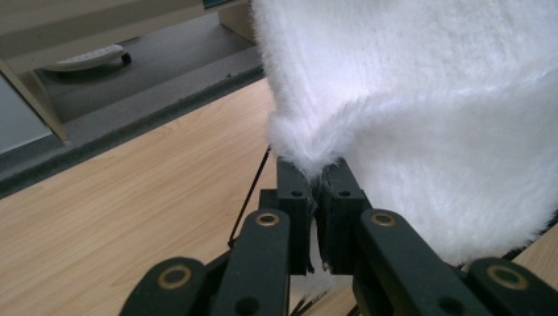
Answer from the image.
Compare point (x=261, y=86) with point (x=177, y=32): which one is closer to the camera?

point (x=261, y=86)

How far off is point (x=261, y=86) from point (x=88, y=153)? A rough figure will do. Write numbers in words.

one thousand one hundred one millimetres

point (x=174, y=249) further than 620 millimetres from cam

no

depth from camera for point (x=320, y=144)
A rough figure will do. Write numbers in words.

ninety-five millimetres

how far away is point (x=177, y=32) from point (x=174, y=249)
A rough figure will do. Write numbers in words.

one thousand nine hundred thirty-two millimetres

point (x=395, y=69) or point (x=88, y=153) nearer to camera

point (x=395, y=69)

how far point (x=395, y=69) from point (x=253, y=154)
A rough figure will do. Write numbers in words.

two hundred seventy-nine millimetres

